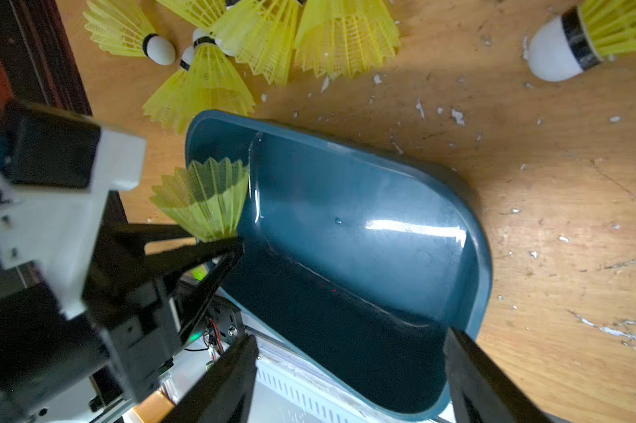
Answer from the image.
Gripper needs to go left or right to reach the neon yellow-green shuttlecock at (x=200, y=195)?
left
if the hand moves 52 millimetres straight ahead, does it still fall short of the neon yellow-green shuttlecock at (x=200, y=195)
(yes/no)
yes
